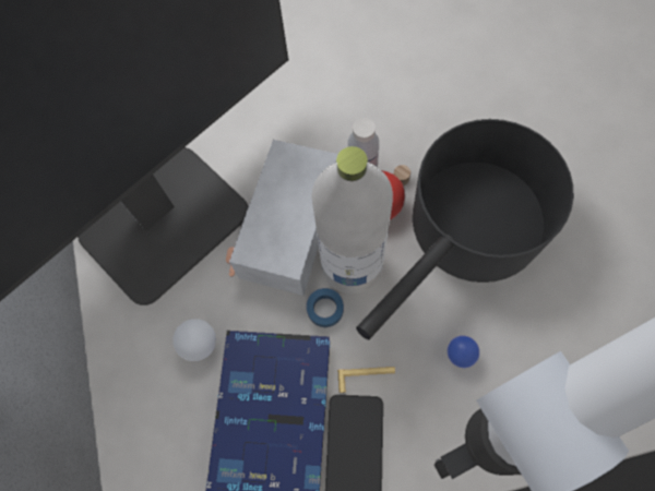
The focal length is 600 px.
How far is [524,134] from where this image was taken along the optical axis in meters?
0.822

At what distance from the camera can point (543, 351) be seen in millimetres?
816

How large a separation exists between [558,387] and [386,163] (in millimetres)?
572

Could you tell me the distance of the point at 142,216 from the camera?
2.815 feet

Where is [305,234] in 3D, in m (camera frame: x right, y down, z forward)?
(-0.030, -0.015, 0.813)

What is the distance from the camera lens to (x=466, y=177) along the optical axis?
2.986 ft

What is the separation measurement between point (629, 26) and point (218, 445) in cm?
92.0

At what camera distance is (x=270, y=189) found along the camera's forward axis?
839mm

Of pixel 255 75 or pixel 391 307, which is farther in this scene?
pixel 255 75

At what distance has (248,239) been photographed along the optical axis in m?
0.813

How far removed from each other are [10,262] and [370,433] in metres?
0.486

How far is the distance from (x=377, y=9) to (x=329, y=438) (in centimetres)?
70.8

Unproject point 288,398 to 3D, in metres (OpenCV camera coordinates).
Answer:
(-0.051, 0.200, 0.783)

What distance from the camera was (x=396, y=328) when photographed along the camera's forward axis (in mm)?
836

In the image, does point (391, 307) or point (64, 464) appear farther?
point (64, 464)

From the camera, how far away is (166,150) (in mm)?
775

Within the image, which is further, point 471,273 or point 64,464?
point 64,464
